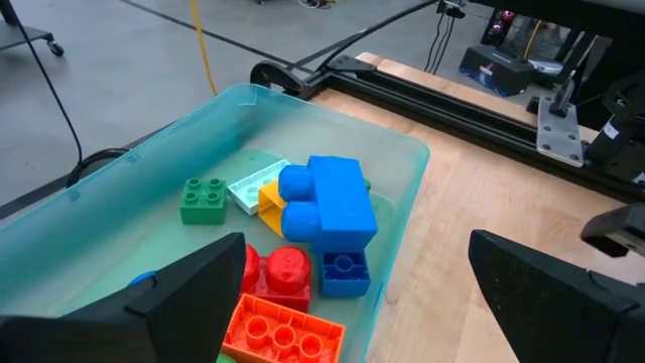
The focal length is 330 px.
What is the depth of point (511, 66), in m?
2.501
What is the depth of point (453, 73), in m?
2.777
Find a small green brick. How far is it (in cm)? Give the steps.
Pixel: (205, 203)
Opposite edges: (181, 201), (227, 201)
Size in the image = 227 - 181 = 46 px
Actual size ≈ 3.4 cm
Distance = focal length · actual size / size in the image = 330 · 3.4 / 46 = 24.4 cm
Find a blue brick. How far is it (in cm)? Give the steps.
Pixel: (344, 272)
Opposite edges: (319, 275), (369, 274)
Size in the image = √((369 - 319)² + (275 - 274)²) = 50 px
Actual size ≈ 3.3 cm
Distance = focal length · actual size / size in the image = 330 · 3.3 / 50 = 21.8 cm
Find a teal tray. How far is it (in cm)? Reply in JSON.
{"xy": [106, 233], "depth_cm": 22.3}
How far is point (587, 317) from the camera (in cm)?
6.4
